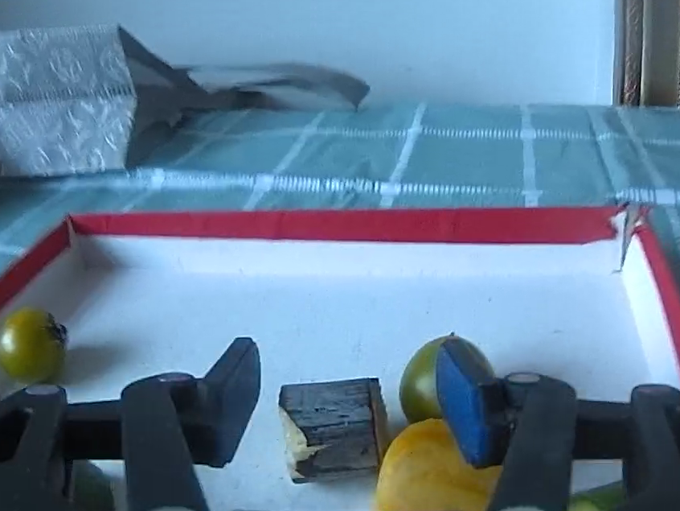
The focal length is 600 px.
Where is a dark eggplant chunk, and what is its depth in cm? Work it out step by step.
Pixel: (333, 430)
Edge pixels: (284, 435), (386, 425)
Size in pixels = sqrt((386 - 284)**2 + (435 - 425)**2) = 102 px
Physical size ~ 3.3 cm
Depth = focal length * physical size / size in pixels = 600 * 3.3 / 102 = 19.4 cm
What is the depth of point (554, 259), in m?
0.283
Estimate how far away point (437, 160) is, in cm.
43.1
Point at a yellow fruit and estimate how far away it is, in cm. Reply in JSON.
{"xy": [426, 470], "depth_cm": 16.7}
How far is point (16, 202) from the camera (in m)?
0.445
